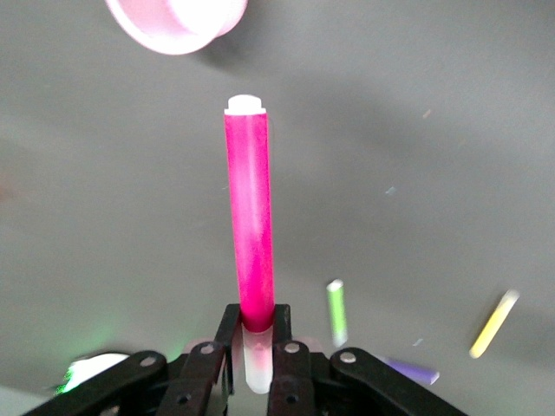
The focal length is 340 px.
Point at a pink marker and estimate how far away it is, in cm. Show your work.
Pixel: (250, 225)
Opposite edges: (235, 245), (271, 242)
Size in the image = √((271 − 235)² + (245 − 242)²) = 36 px
Real size ≈ 1.4 cm
Distance = focal length × real size ÷ size in the image = 340 × 1.4 ÷ 36 = 13.2 cm
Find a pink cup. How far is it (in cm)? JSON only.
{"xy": [179, 22], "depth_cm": 32.2}
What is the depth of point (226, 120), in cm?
11.8
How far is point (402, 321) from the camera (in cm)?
53.0
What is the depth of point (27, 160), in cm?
42.5
